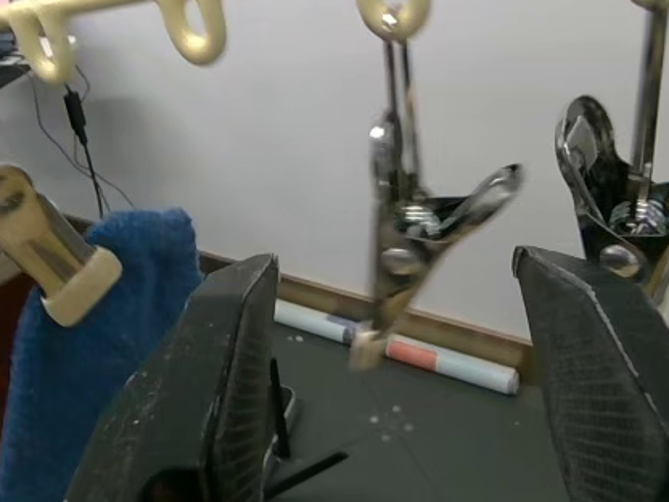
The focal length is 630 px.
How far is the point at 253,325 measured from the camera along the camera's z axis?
81 mm

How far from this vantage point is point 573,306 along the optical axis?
0.083m

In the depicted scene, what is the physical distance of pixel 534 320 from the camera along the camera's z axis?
10.0 centimetres

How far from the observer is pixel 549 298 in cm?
9.2

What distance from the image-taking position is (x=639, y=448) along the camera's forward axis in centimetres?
6.5

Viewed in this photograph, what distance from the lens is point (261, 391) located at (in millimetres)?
81

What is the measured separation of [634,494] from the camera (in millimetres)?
66

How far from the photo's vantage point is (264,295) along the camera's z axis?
9.0 cm

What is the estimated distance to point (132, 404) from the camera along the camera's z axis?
0.069 m
